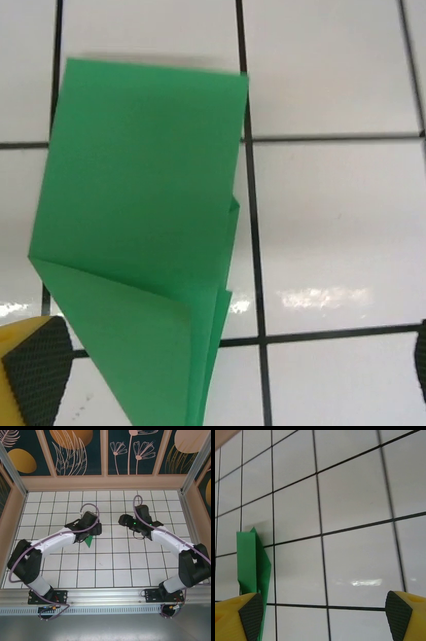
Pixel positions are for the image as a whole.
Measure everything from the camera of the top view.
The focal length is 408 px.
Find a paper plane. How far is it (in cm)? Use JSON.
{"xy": [141, 249], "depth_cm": 19.6}
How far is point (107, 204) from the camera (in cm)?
19.9
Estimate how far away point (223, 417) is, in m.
0.184
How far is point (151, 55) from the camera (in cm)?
22.1
